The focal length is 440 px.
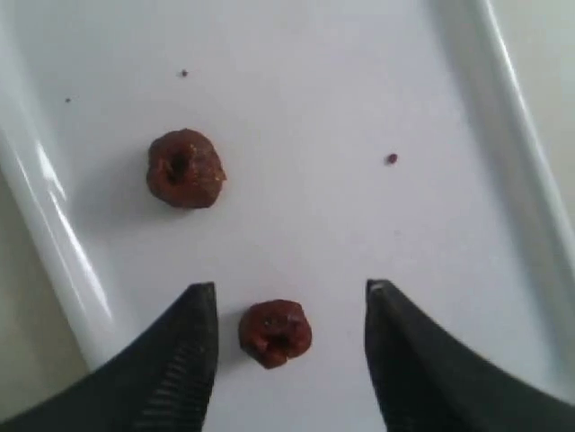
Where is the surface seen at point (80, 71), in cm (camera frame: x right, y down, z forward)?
(-7.8, -4.7, 17.0)

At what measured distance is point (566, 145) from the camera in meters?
0.190

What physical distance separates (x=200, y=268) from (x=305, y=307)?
0.148ft

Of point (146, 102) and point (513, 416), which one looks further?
point (146, 102)

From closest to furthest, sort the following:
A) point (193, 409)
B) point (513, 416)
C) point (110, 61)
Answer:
point (513, 416), point (193, 409), point (110, 61)

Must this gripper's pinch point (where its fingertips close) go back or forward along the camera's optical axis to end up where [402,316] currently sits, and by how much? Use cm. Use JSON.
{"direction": "back", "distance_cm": 2.6}

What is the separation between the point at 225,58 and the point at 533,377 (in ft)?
0.605

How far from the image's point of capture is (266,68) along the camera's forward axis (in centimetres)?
17.5

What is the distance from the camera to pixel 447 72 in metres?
0.182

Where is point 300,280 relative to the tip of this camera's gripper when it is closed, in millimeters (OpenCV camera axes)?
(4, 2, 60)

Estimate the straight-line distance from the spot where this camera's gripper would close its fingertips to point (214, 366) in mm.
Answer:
24

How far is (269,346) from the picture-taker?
159mm

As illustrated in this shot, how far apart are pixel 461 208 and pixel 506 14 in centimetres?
8.3

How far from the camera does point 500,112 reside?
181 millimetres

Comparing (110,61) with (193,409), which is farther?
(110,61)

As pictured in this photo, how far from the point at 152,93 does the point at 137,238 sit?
0.187ft

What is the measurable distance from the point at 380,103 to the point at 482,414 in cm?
13.8

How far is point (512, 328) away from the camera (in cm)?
18.8

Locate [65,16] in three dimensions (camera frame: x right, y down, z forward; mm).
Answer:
(-83, -68, 168)

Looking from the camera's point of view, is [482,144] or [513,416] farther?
[482,144]

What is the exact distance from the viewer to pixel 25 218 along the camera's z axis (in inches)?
6.71

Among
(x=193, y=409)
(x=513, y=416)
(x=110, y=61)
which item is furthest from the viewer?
(x=110, y=61)

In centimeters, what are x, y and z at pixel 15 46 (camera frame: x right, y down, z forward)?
(-10.1, -5.6, 16.7)

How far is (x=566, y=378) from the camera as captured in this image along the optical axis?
0.624ft

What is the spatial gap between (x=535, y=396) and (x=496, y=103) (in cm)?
14.2

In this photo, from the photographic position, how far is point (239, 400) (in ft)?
0.588

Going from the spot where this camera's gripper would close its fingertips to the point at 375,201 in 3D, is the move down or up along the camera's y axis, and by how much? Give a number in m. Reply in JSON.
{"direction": "up", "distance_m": 0.030}
